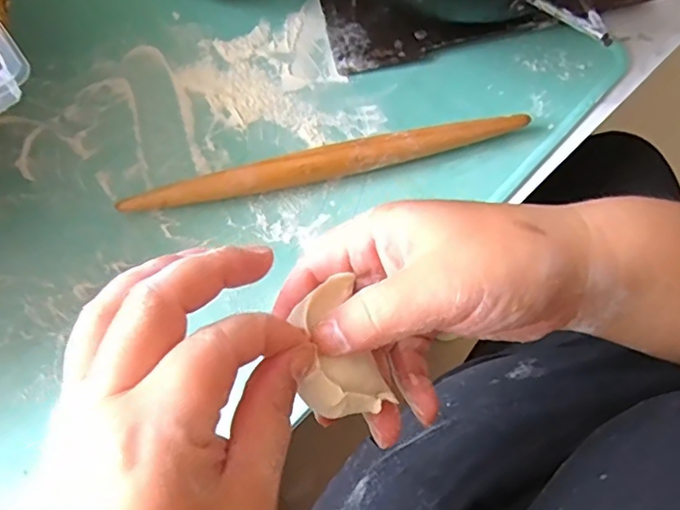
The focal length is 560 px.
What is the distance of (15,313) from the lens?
0.416 meters

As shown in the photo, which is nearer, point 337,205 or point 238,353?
point 238,353

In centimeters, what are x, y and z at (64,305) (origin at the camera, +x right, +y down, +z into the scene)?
(-20.6, 3.8, 41.8)

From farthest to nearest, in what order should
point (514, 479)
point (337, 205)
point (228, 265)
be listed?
point (337, 205) → point (514, 479) → point (228, 265)

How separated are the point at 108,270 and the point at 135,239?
0.031 metres

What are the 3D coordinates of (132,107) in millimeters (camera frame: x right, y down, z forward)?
(-177, -126, 478)

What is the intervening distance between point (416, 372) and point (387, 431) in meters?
0.029

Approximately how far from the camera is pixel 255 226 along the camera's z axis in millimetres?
439

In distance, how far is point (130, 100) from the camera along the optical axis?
480mm

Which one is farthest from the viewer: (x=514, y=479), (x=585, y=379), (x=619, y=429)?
(x=585, y=379)

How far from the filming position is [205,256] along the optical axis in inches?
7.33

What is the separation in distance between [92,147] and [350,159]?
0.709 feet

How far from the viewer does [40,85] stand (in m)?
0.488

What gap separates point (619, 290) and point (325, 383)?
11.6 cm

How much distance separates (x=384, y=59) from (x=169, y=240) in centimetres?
23.9

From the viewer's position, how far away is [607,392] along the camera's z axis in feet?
1.026

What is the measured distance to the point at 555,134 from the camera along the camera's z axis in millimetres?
464

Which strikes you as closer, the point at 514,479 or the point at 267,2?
the point at 514,479

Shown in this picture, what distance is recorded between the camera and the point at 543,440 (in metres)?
0.298

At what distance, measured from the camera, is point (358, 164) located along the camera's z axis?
435 mm

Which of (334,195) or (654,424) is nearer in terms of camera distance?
(654,424)

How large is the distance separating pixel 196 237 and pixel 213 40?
0.189m

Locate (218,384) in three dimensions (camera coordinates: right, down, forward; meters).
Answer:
(-0.036, 0.038, 0.164)
